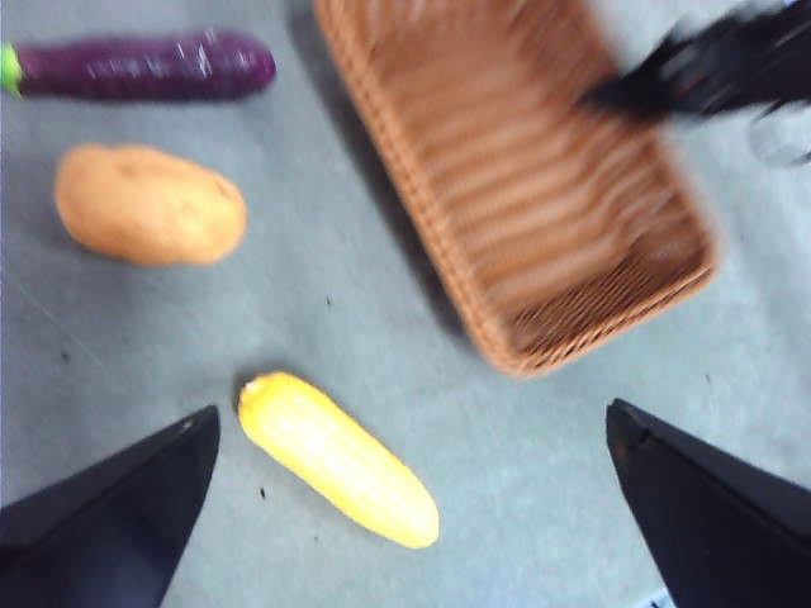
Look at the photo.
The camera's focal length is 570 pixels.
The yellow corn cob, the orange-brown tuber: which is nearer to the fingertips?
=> The yellow corn cob is the nearer one.
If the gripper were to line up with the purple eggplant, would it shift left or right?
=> Looks like left.
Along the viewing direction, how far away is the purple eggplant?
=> Around 34.0 centimeters.
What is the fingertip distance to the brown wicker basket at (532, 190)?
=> The brown wicker basket is 37.3 centimeters away.
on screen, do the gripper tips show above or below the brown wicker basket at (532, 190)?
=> The gripper tips appear below the brown wicker basket at (532, 190) in the picture.
